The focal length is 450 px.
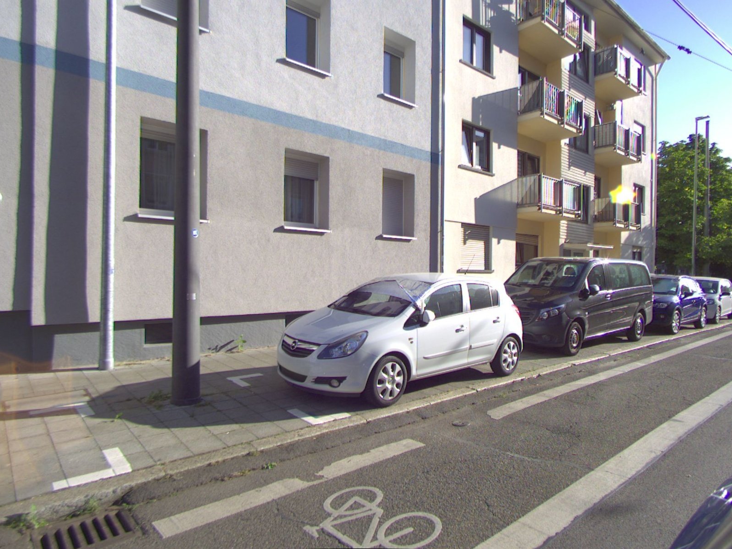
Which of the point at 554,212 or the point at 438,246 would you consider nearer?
the point at 438,246

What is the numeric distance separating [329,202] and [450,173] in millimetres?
4213

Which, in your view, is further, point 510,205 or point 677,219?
point 677,219

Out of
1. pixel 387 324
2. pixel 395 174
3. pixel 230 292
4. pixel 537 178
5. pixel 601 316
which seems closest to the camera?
pixel 387 324

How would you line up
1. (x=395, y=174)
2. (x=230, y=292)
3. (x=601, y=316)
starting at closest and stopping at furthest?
(x=230, y=292), (x=601, y=316), (x=395, y=174)

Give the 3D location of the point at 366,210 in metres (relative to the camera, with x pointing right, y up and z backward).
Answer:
(0.02, 1.33, -9.83)

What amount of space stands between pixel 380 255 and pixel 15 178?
21.5 ft

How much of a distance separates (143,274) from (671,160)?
31.9m

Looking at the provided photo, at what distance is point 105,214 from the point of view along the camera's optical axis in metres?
6.36

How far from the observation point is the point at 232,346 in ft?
26.1

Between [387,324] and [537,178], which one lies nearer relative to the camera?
[387,324]

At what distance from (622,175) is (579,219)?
189 inches

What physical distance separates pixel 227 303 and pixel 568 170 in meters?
13.3

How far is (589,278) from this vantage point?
9.16 m

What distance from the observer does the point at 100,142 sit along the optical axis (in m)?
6.49

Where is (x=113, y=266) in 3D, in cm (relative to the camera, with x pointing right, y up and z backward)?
(-371, 12, -662)

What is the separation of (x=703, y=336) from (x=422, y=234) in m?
7.83

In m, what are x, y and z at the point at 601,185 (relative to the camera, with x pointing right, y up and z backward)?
(10.14, 3.68, -19.64)

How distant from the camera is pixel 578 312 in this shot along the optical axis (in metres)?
8.62

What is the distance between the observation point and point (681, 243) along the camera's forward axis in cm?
2700

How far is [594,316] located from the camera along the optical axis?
955 centimetres

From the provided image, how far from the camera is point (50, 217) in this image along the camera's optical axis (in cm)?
610

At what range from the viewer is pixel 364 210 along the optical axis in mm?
9765
